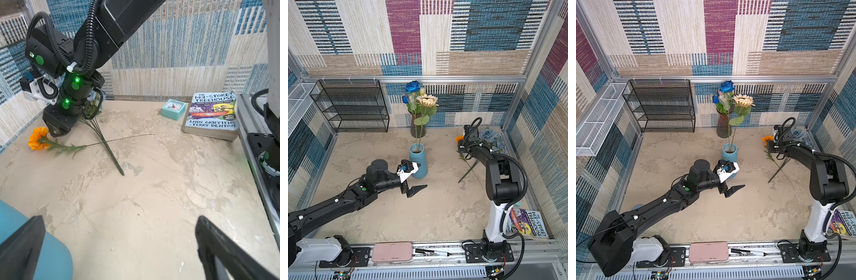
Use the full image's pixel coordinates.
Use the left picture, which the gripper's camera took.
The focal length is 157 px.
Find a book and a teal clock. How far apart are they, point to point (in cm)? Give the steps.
Book: pixel (213, 113), depth ≈ 47.3 cm
Teal clock: pixel (173, 109), depth ≈ 51.8 cm
Offset across the image ≈ 10.7 cm
Depth offset = 51.8 - 47.3 = 4.5 cm
Total distance = √(offset across the image² + depth offset²) = √(10.7² + 4.5²) = 11.6 cm
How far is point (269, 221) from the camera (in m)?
0.29
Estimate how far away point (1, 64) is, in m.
0.54
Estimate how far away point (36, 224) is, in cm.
8.4
